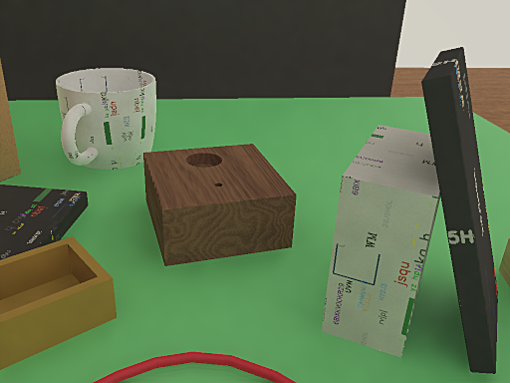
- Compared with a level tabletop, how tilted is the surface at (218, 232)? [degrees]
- 90°
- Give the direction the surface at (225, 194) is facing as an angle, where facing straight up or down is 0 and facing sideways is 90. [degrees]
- 0°
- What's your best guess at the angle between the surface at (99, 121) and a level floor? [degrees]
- 87°
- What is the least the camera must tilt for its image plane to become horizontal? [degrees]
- 63°
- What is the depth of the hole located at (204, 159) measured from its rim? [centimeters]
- 0.9 centimeters
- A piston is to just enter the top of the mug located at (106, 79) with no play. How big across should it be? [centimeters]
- 8.1 centimeters
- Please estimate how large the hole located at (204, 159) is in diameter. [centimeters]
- 2.7 centimeters
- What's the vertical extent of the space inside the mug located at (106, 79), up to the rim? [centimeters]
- 6.3 centimeters
